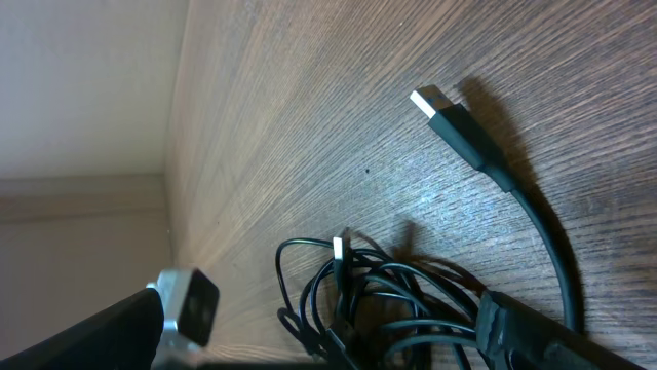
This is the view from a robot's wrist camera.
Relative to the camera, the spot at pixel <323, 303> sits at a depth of 234 mm.
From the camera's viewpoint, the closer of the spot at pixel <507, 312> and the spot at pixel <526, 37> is the spot at pixel <507, 312>.
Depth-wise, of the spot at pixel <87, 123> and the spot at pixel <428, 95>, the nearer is the spot at pixel <428, 95>.
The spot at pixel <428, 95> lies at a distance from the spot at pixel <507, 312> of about 80 mm.
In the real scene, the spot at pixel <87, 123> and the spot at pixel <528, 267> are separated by 841 mm, point to point.
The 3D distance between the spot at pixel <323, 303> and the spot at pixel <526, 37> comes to 194 mm.
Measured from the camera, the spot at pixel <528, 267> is 114 mm away.
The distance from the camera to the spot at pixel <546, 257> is 108 mm.
